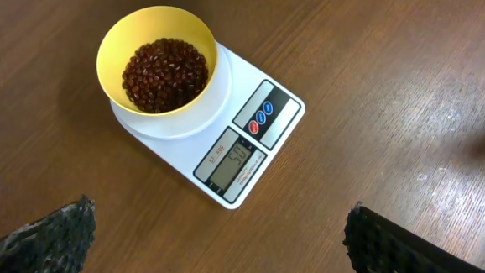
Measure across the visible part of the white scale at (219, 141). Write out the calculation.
Physical size ≈ 15.2 cm
Edges: (168, 163), (245, 61)
Apparent size = √((245 − 168)² + (163 − 61)²) = 128 px
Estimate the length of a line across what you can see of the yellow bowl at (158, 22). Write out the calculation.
Physical size ≈ 11.9 cm
Edges: (96, 61), (216, 61)
Apparent size = 216 − 96 = 120 px
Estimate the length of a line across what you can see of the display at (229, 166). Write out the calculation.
Physical size ≈ 5.2 cm
Edges: (216, 185), (244, 147)
Apparent size = √((244 − 216)² + (185 − 147)²) = 47 px
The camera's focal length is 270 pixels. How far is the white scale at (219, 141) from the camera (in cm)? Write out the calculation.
Distance = focal length × physical size / apparent size = 270 × 15.2 / 128 = 32.1 cm
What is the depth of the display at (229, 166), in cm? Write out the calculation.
Distance = focal length × physical size / apparent size = 270 × 5.2 / 47 = 29.9 cm
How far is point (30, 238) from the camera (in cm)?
6.6
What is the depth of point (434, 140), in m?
0.327
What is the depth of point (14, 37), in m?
0.378
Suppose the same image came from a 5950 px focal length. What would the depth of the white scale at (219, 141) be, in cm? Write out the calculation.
Distance = focal length × physical size / apparent size = 5950 × 15.2 / 128 = 706.6 cm
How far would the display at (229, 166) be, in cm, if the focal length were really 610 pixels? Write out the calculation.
Distance = focal length × physical size / apparent size = 610 × 5.2 / 47 = 67.5 cm
